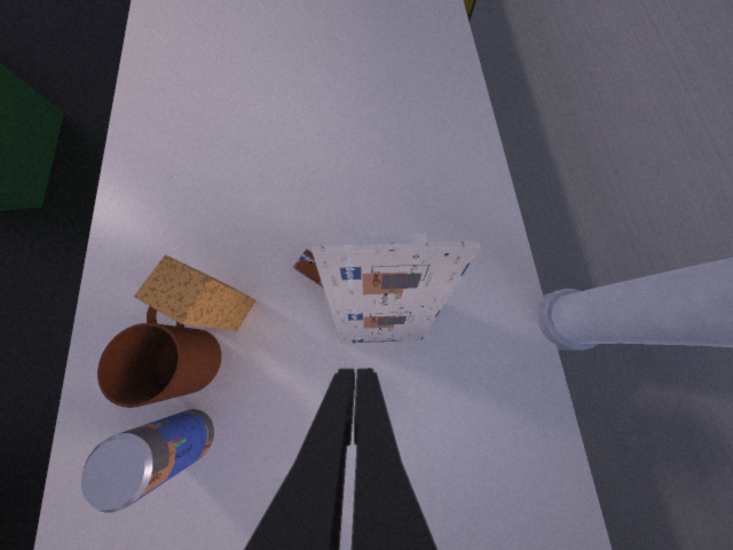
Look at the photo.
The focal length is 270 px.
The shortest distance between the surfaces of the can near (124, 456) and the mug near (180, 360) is 2.0cm.
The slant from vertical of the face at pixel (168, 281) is 90°.
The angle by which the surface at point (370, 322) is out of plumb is 14°.
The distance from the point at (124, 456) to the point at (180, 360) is 9.4cm.
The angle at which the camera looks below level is 75°.
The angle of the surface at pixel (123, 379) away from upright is 0°.
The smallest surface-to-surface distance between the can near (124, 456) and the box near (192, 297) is 11.3cm.
